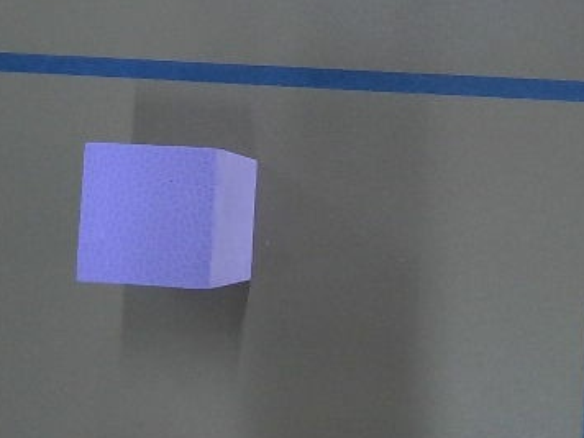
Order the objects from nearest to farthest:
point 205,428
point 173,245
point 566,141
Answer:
point 173,245
point 566,141
point 205,428

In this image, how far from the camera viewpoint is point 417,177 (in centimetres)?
36.9

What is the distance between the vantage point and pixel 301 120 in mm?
382

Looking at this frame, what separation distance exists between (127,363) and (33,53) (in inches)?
6.66

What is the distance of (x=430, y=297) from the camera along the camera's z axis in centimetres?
36.8

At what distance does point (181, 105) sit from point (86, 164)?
2.83 inches

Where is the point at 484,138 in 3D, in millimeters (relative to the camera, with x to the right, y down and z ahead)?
(94, -39, 362)

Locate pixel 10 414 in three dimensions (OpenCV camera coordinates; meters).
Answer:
(-0.144, 0.101, 0.416)

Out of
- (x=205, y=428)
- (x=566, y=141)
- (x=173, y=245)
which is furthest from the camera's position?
(x=205, y=428)

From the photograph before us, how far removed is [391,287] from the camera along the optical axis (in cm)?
37.2

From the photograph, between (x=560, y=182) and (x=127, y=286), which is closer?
(x=560, y=182)

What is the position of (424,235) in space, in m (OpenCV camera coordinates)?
(0.065, 0.008, 0.369)

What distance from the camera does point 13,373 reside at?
0.41m

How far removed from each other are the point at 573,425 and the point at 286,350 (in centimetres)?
14.5

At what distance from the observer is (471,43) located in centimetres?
36.3

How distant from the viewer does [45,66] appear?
412mm

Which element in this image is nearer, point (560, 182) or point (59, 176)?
point (560, 182)

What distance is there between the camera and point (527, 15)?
35.7 cm

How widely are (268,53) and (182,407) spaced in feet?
0.61

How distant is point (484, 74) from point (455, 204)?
0.215 feet

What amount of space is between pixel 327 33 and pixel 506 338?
175mm

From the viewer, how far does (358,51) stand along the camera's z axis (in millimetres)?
375

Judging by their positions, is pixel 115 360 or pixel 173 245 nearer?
pixel 173 245
